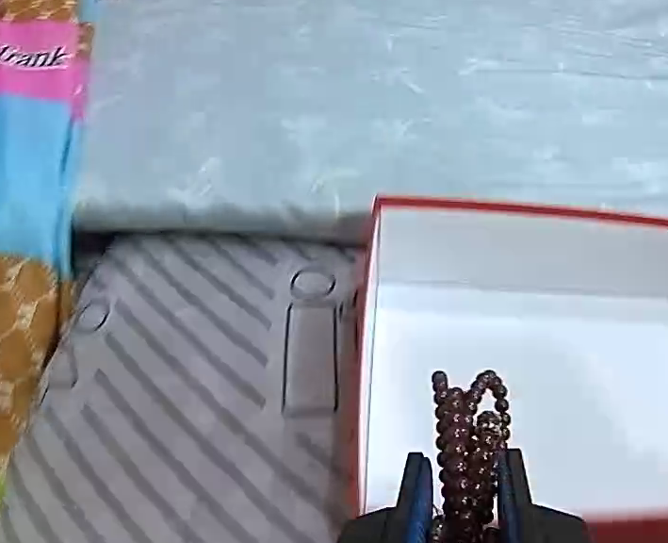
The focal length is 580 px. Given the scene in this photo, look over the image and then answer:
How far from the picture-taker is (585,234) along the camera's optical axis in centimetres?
31.3

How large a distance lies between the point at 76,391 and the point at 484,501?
0.263 meters

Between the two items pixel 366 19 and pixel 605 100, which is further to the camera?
pixel 366 19

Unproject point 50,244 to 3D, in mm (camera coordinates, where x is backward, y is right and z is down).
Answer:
(-361, -194, -21)

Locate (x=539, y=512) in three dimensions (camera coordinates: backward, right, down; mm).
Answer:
(-88, 34, 41)

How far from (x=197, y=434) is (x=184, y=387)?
30 millimetres

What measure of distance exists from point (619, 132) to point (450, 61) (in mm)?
171

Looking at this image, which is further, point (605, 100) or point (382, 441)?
point (605, 100)

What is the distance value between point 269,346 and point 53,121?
0.256 meters

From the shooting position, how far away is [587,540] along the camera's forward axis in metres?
0.078

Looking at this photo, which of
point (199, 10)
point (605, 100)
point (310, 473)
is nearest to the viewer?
point (310, 473)

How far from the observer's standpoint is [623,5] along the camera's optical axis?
717mm

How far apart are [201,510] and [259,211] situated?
0.607 feet

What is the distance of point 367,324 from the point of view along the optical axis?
0.253 metres

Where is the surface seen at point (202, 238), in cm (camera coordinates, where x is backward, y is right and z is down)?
(-38.9, -9.0, -2.3)

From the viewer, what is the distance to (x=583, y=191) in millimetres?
368

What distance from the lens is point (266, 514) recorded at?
24.9 centimetres

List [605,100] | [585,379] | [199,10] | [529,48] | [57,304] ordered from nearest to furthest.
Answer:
[585,379] → [57,304] → [605,100] → [529,48] → [199,10]

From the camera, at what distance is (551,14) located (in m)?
0.648

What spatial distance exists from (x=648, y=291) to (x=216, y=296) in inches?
10.79

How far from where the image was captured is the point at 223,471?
0.871ft

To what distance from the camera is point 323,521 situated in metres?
0.246

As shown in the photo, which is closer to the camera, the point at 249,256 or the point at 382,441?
the point at 382,441
